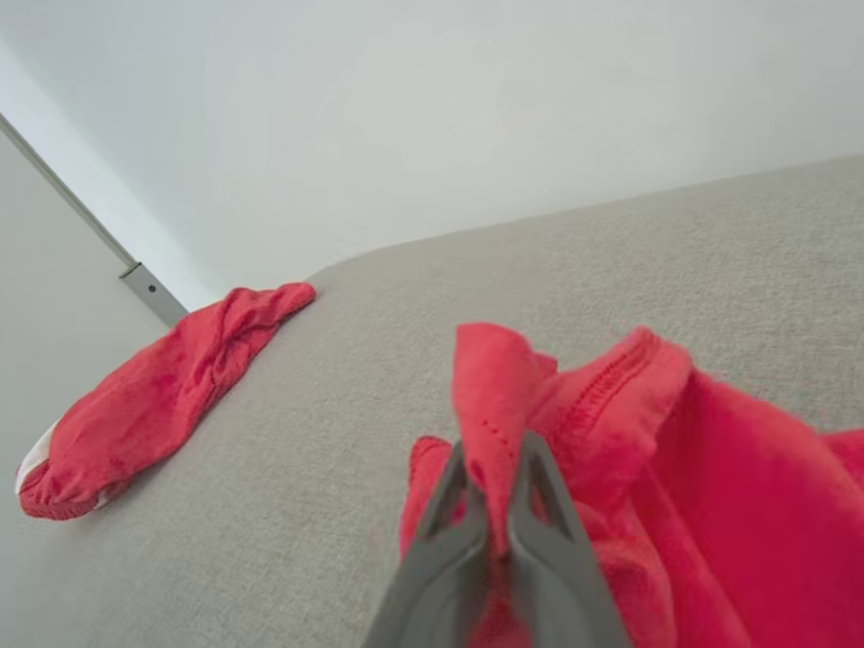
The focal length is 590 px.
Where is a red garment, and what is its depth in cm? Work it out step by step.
Position in the image: (125, 425)
Edge pixels: (23, 507), (306, 283)
Size in pixels = sqrt((306 - 23)**2 + (507 - 283)**2) = 361 px
Real size ~ 25.6 cm
Depth = focal length * real size / size in pixels = 590 * 25.6 / 361 = 41.8 cm
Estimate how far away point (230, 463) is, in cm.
34.6
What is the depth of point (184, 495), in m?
0.35
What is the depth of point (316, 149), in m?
0.72
